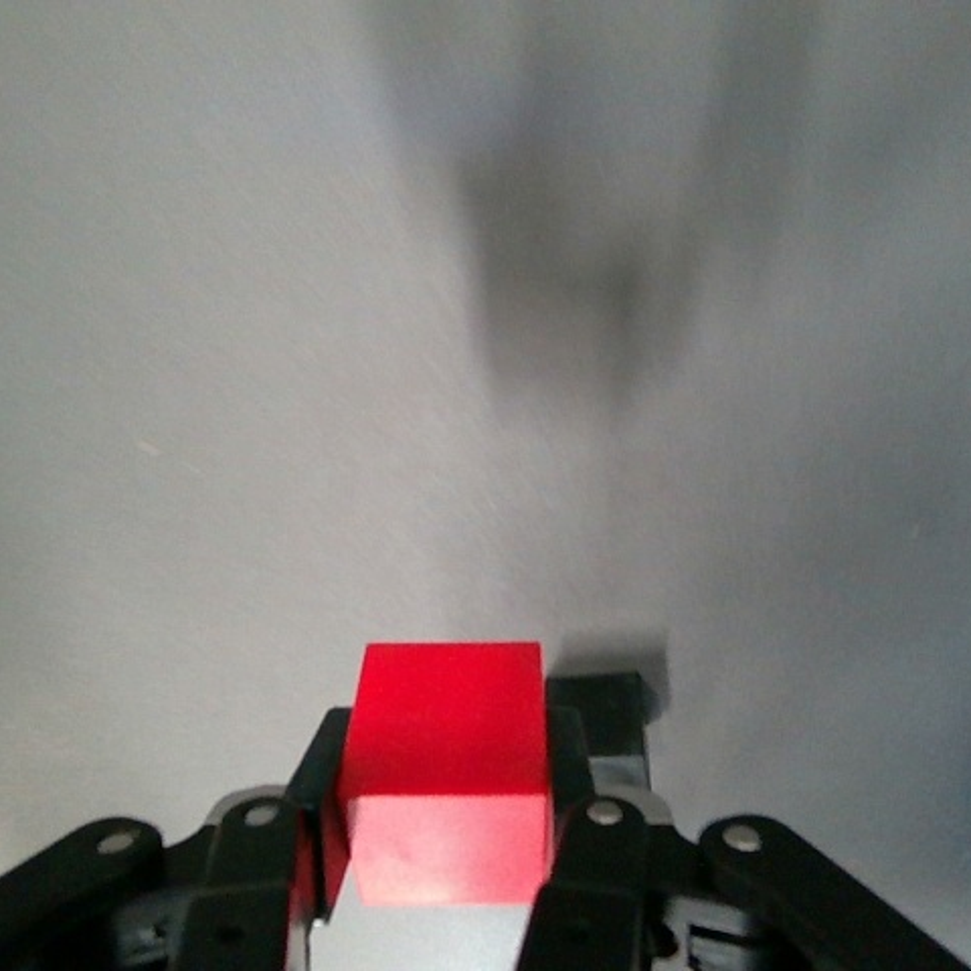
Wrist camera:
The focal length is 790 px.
| width (the red cube) | 3 cm. |
| distance camera to the red cube | 13 cm. |
